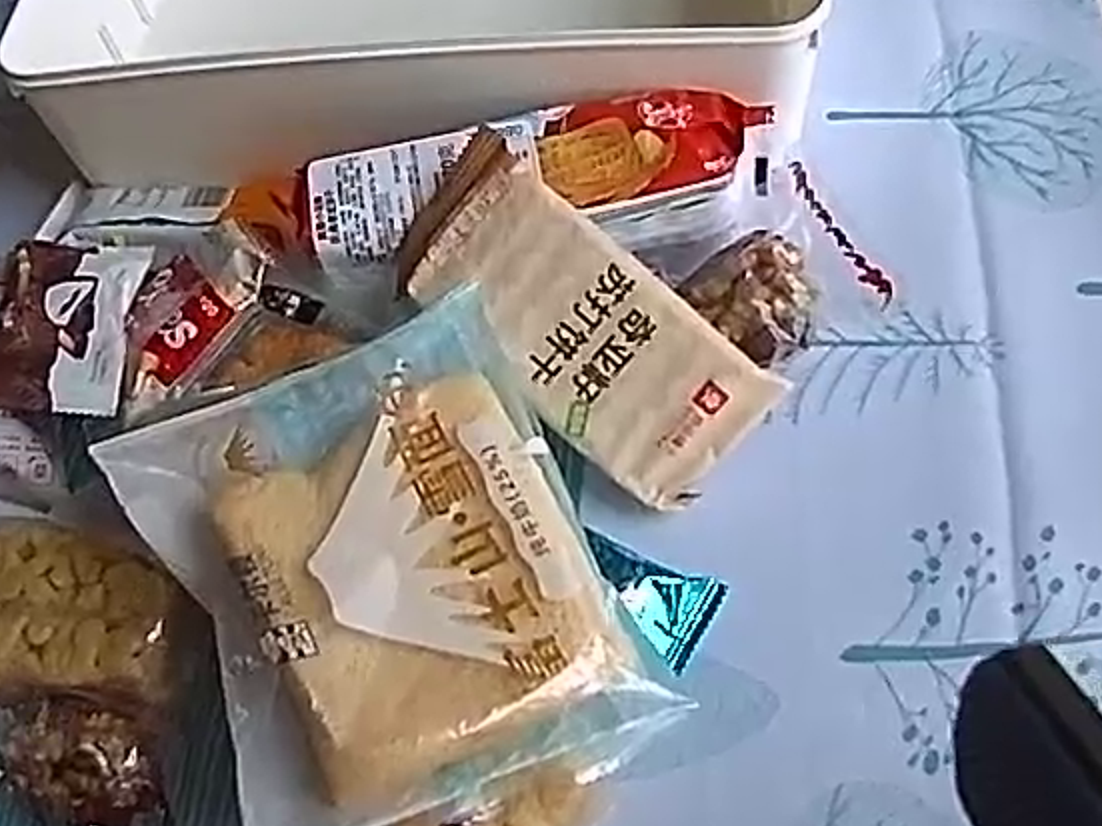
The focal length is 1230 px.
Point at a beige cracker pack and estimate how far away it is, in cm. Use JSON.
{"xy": [601, 343], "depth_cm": 38.5}
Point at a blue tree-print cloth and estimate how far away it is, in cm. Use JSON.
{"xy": [1001, 323], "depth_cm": 41.1}
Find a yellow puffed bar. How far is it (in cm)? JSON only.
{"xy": [53, 613], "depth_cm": 37.5}
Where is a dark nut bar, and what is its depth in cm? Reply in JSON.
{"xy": [83, 763], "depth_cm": 34.2}
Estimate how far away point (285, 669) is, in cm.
31.3
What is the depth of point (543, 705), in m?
0.314
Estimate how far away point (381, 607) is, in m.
0.323
